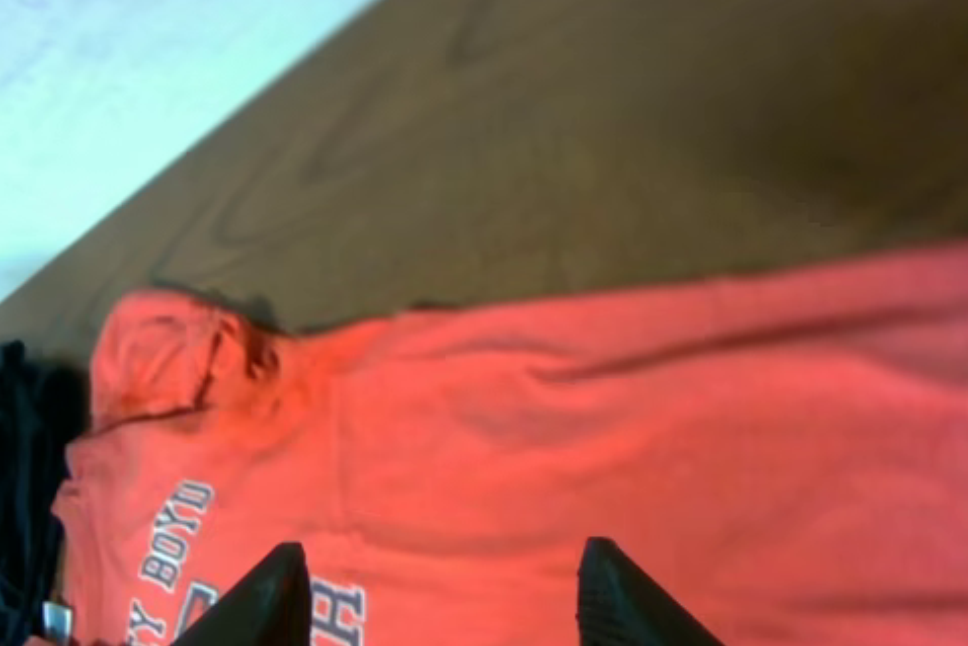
How far are you from the orange-red garment near (813, 428)? Measure from the fingertips. A rough figure will do. 9 inches
